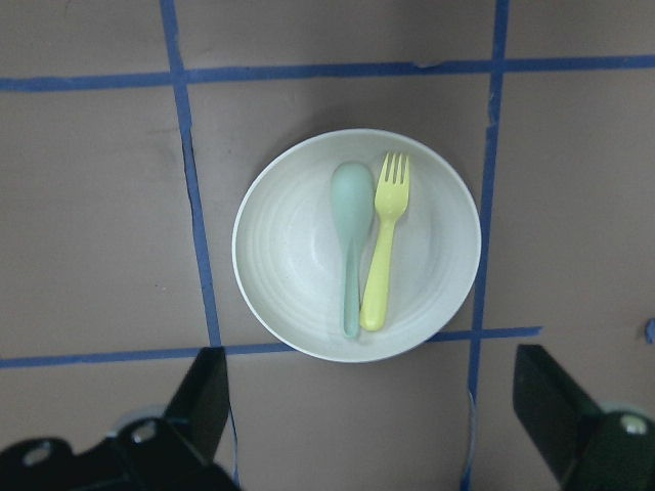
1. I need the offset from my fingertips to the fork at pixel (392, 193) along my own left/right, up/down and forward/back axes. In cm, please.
right 2.8, up 3.2, forward 23.0
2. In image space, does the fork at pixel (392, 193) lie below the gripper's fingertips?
no
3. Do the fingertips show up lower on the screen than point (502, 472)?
no
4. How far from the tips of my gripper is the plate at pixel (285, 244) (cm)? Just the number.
25.7
